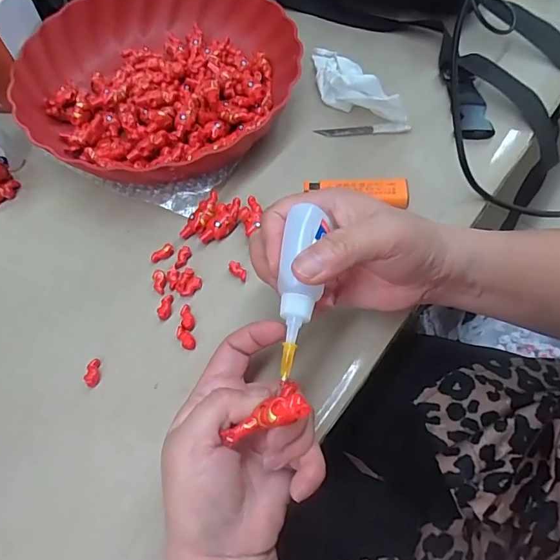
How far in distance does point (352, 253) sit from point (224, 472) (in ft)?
0.404

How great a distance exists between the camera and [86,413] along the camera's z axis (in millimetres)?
293

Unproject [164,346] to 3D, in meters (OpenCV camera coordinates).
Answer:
(-0.081, 0.046, 0.314)

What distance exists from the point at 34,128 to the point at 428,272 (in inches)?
13.11

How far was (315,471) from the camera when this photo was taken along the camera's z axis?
237 mm

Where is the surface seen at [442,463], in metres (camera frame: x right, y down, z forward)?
(0.123, 0.139, 0.347)

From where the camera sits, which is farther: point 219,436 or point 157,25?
point 157,25

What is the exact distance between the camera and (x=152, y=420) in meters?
0.288

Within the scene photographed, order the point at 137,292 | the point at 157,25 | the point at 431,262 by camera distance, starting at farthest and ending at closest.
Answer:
the point at 157,25, the point at 137,292, the point at 431,262

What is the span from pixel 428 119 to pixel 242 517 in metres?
0.342

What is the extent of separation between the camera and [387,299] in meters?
0.276

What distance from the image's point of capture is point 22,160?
1.344 feet

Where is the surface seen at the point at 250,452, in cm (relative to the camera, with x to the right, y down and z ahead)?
(-1.7, 9.7, 25.5)

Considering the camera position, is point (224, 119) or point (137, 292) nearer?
point (137, 292)

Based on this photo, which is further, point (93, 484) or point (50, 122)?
point (50, 122)

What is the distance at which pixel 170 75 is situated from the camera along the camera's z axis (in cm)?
41.3

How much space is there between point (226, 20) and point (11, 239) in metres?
0.295

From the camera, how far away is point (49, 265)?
359mm

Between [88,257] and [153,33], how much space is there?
0.264 m

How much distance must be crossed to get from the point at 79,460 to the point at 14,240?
7.74 inches

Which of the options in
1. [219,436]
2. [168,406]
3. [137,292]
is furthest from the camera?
[137,292]

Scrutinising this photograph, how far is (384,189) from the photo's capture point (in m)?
0.352

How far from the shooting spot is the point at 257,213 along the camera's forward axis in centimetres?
34.8
